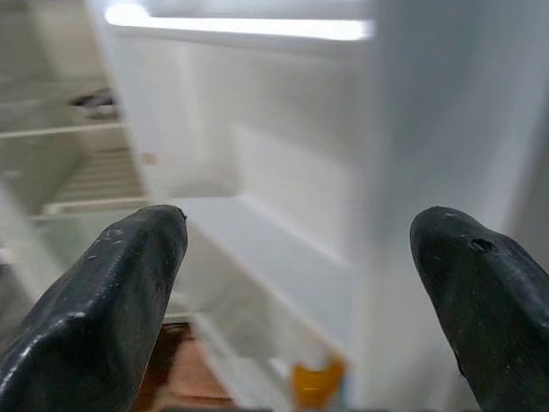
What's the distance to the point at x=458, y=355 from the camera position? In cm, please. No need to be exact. 8 centimeters
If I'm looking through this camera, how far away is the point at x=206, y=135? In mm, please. 470 millimeters
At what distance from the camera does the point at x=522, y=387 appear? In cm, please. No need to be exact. 6 centimeters
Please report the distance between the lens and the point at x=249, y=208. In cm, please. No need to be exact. 43 centimeters
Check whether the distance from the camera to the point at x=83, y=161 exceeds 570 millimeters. Yes
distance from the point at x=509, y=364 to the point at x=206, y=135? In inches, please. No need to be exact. 17 inches
